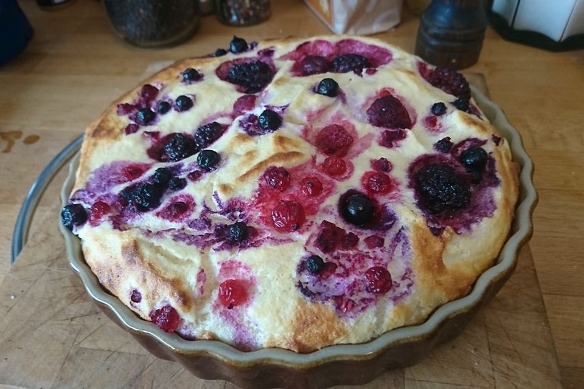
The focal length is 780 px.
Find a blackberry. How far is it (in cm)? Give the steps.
Position in the image: (441, 189)
Opposite edges: (414, 176), (468, 203)
Apparent size = √((468 − 414)² + (203 − 176)²) = 60 px
Actual size ≈ 2.7 cm
Depth = focal length × actual size / apparent size = 780 × 2.7 / 60 = 35.1 cm
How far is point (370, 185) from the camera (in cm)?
35.3
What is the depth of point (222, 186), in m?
0.356
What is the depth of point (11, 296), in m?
0.391
